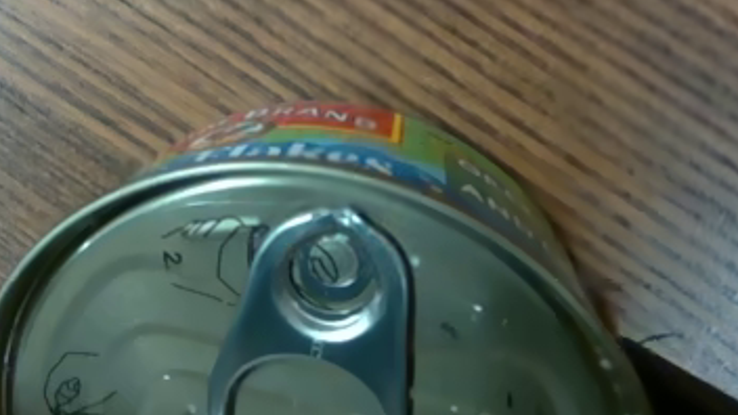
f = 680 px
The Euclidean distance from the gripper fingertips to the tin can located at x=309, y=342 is 2.6 cm.
